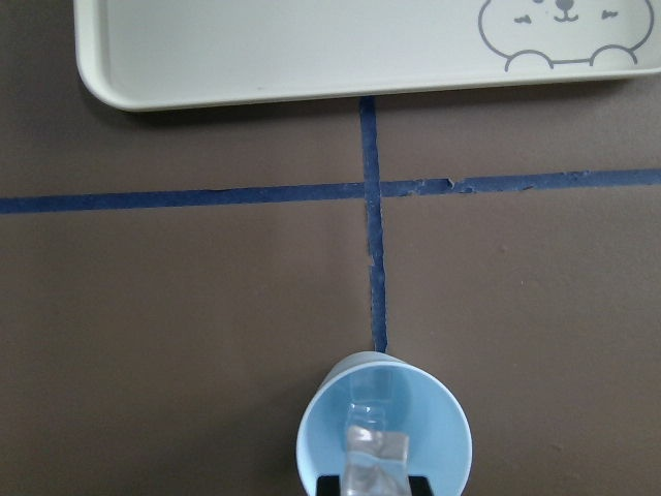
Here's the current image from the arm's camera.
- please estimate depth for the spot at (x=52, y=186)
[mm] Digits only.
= 294
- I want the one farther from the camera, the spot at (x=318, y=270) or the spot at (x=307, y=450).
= spot at (x=318, y=270)
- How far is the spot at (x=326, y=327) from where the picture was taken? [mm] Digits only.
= 293
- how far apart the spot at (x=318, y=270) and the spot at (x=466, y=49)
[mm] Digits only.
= 167
